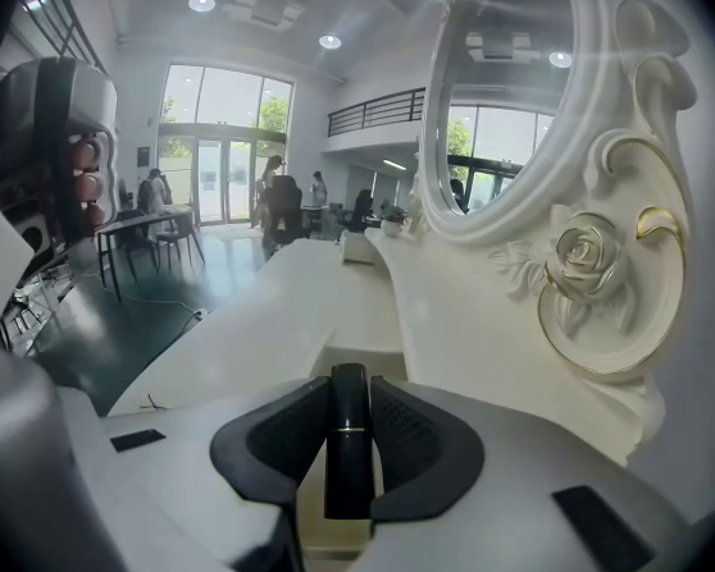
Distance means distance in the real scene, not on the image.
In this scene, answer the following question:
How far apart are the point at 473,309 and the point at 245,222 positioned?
5558 millimetres

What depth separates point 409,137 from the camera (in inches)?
124.27

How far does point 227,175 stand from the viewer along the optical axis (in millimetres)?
3787

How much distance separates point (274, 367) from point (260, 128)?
18.920 feet

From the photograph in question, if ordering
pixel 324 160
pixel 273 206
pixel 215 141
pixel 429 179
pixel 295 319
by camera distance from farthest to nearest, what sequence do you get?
pixel 324 160 > pixel 215 141 > pixel 273 206 > pixel 429 179 > pixel 295 319

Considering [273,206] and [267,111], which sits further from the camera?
[267,111]

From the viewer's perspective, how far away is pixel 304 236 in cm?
248.6

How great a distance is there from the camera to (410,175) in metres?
4.788

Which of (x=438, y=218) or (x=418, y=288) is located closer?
(x=418, y=288)

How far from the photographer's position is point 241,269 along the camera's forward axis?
2.206 m

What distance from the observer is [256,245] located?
10.352 ft

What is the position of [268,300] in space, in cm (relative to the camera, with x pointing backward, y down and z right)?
(-34.3, 2.7, -16.6)

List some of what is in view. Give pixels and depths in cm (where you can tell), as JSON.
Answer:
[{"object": "black lipstick tube", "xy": [347, 451], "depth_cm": 8.6}, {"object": "pulled-out drawer", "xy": [377, 364]}, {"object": "ornate mirror", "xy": [524, 106]}]

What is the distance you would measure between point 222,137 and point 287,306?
550.3 cm

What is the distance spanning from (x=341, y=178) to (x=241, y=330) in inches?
236.10

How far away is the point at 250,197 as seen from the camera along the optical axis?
4344mm

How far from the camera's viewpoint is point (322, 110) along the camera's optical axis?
4.072 meters

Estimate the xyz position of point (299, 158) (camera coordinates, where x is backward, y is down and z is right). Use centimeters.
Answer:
(-439.0, -334.7, -152.7)
